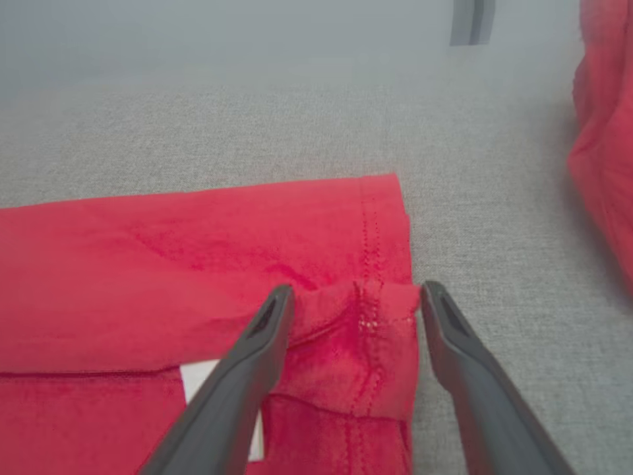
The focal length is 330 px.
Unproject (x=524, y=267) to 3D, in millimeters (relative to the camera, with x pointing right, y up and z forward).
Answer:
(88, -13, 128)

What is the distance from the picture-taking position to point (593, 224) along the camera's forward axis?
0.443 ft

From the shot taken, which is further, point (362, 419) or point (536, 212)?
point (536, 212)

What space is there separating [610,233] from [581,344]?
0.142 feet

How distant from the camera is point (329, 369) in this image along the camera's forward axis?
0.104 m

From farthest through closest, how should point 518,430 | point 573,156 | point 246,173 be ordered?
point 246,173 > point 573,156 > point 518,430

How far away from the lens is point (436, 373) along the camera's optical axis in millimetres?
84

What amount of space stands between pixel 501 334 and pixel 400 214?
0.207ft

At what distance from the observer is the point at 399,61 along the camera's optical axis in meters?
0.268

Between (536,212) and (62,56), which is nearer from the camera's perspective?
(536,212)

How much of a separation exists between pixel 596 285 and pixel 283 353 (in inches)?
4.95

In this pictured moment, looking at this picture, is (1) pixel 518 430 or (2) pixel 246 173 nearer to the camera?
(1) pixel 518 430

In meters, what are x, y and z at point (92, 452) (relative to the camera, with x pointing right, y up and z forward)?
(-0.075, -0.072, 0.109)

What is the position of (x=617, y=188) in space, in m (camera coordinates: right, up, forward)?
(0.109, 0.018, 0.107)

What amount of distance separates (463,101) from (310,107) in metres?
0.105

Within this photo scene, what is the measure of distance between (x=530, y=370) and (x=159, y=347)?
0.428 ft

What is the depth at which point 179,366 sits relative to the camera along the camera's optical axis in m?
0.117

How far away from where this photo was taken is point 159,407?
0.113m

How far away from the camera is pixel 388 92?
0.239 metres

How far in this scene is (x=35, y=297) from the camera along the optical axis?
0.140 meters

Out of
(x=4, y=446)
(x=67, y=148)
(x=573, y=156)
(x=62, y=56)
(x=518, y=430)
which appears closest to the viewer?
(x=518, y=430)

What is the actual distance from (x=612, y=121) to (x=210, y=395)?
0.157 meters

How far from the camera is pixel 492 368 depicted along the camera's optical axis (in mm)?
67
